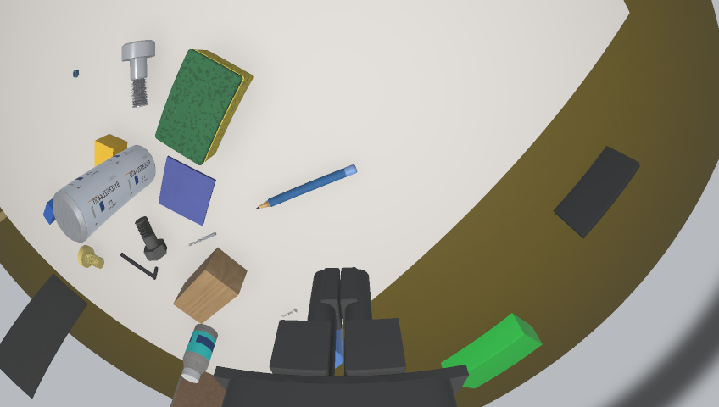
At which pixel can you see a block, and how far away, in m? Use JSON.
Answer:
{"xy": [211, 287], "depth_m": 0.294}

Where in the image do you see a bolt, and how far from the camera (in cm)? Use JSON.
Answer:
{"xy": [138, 67], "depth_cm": 18.7}

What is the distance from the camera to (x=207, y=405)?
48.01 inches

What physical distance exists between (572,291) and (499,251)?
1294 millimetres

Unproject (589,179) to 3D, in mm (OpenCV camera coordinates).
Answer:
(1487, -156, 1327)

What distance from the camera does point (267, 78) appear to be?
235 mm

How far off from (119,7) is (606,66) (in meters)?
2.093

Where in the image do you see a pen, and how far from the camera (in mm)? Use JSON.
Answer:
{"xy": [309, 186], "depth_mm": 281}

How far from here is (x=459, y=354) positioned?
212.6cm

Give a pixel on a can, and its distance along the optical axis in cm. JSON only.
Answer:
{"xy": [102, 192], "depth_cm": 17.2}

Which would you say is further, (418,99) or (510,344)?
(510,344)

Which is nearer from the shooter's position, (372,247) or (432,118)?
(432,118)

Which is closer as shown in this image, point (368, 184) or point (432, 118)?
point (432, 118)

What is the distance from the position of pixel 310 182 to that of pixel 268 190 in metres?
0.051

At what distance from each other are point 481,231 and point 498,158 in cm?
136.4

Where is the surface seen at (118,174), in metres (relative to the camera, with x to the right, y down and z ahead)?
(-0.240, -0.029, 0.197)

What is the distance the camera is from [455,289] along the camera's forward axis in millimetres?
1732

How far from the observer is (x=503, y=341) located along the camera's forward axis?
1861 mm

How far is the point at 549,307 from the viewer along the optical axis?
6.639 feet

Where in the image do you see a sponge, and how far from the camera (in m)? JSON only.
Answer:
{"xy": [201, 104], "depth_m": 0.205}

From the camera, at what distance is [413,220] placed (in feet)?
1.051

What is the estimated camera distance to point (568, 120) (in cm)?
121.1

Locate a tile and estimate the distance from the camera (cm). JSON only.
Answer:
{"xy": [186, 191], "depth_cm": 27.8}
